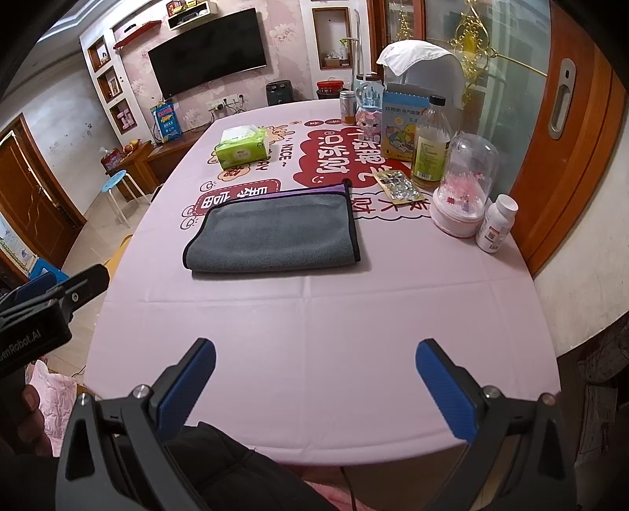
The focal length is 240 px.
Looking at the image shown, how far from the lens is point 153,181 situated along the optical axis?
2.03m

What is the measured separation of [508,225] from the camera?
0.29 m

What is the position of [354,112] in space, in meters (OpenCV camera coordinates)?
(0.119, -0.495, 0.631)

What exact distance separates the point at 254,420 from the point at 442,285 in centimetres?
32.5

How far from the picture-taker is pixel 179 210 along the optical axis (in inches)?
20.23

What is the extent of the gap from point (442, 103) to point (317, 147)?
14.30 inches

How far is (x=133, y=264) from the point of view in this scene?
0.43 meters

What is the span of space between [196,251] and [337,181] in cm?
31.9

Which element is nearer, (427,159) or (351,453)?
(351,453)

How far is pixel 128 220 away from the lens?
6.113 feet

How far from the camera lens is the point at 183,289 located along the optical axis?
0.38 meters

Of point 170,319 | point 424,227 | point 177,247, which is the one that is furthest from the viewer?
point 177,247

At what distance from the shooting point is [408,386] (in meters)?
0.26

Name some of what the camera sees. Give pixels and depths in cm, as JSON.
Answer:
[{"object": "pink printed tablecloth", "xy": [315, 334], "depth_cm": 31.2}, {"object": "underside", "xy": [299, 193], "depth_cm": 47.1}]

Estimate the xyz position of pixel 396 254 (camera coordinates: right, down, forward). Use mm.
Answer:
(129, -26, 371)

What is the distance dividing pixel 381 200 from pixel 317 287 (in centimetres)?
22.5

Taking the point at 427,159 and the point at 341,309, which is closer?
the point at 341,309

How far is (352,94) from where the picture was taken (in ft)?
1.90
